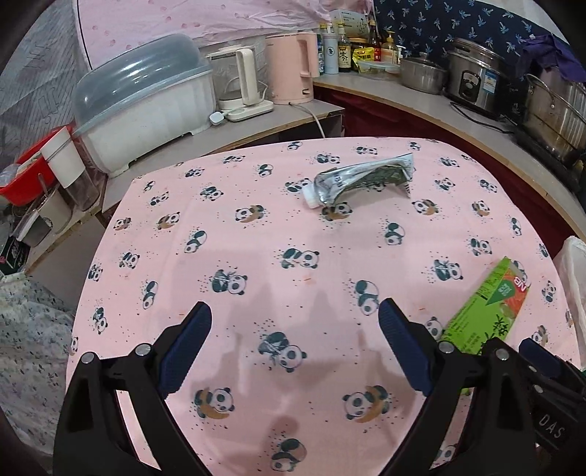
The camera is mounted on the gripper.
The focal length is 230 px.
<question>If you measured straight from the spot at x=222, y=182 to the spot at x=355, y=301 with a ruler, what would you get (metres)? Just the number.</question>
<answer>0.248</answer>
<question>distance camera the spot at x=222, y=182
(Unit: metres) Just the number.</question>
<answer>0.315</answer>
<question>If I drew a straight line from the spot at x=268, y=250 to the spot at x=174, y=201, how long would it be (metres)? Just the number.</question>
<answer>0.179</answer>
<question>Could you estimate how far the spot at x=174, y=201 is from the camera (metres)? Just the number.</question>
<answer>0.297</answer>
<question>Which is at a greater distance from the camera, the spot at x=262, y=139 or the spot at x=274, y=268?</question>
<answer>spot at x=262, y=139</answer>
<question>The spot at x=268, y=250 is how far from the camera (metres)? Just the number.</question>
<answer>0.226</answer>
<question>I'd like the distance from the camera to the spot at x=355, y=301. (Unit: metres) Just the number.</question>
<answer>0.182</answer>
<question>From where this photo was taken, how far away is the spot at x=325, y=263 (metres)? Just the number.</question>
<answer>0.210</answer>
